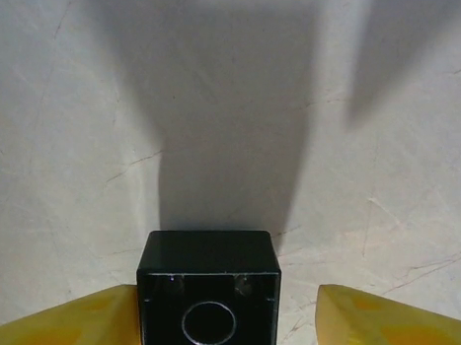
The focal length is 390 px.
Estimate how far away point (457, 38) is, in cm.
9.5
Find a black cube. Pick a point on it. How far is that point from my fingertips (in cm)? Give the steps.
Where the fingertips would meet: pixel (228, 306), depth ≈ 9.3 cm
Black cube: pixel (208, 321), depth ≈ 9.0 cm
Forward = object depth - fingertip depth = 9.0 - 9.3 = -0.3 cm
Right of the fingertips ≈ -0.5 cm
Down from the fingertips ≈ 0.3 cm
Straight-line distance = √(forward² + right² + down²) = √((-0.3)² + (-0.5)² + 0.3²) = 0.7 cm
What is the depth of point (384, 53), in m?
0.095
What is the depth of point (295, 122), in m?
0.099
